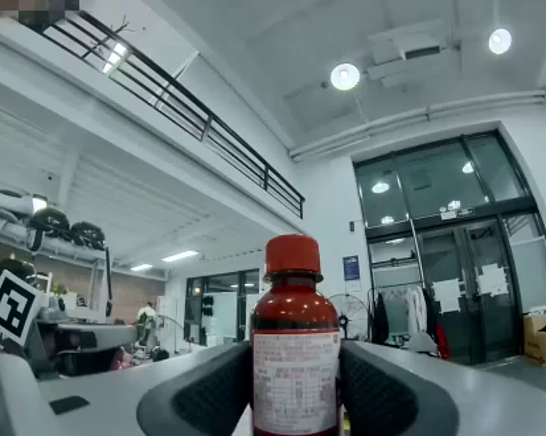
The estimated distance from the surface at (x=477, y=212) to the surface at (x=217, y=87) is 5.50 m.
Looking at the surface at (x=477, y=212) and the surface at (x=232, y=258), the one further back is the surface at (x=232, y=258).
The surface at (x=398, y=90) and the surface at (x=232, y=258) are 6.24 m apart.
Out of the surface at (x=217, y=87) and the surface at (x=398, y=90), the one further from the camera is the surface at (x=398, y=90).
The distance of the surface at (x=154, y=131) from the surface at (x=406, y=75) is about 4.62 m.
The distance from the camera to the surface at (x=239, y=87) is 3.79 m.
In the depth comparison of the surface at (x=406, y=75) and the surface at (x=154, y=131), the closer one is the surface at (x=154, y=131).
